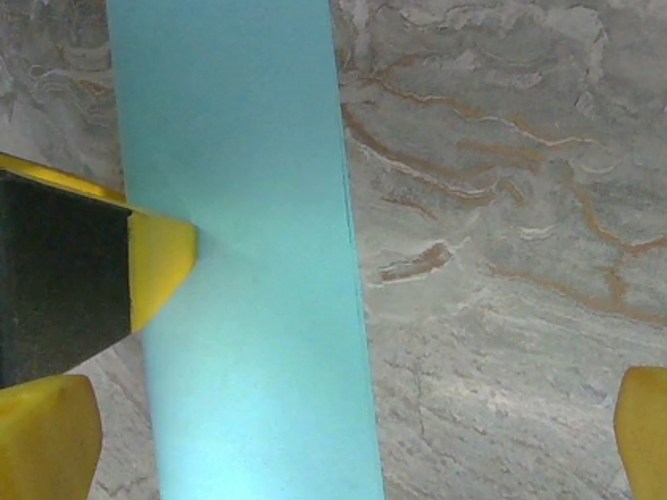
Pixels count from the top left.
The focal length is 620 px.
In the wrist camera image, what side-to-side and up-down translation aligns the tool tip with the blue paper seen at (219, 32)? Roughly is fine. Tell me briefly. Jog 5 cm left and 2 cm up.
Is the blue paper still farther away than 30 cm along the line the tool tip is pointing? no
